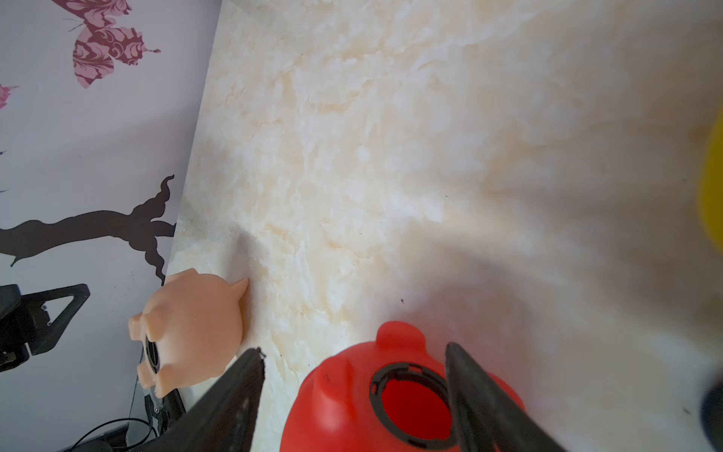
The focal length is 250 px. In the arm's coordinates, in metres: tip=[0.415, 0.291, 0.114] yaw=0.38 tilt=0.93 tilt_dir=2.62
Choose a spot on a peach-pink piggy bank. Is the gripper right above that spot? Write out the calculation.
Peach-pink piggy bank: at (189, 328)
Spot straight below the gripper: (447, 325)
Error right in the picture: about -0.241 m
Error up in the picture: about -0.020 m
Picture right, in the arm's axes = (cos(yaw), sin(yaw)) = (cos(0.38), sin(0.38)) = (0.929, 0.371)
Picture up, in the arm's axes = (-sin(yaw), cos(yaw)) = (-0.371, 0.929)
Move = error right * picture right + error up * picture up = -0.241 * (0.929, 0.371) + (-0.020) * (-0.371, 0.929) = (-0.216, -0.108) m
New position = tip + move = (0.415, 0.291) + (-0.216, -0.108) = (0.199, 0.183) m
Distance to move = sqrt((-0.216)^2 + (-0.108)^2) = 0.241 m
Lined up (within 0.02 m)? 0.241 >= 0.02, so no
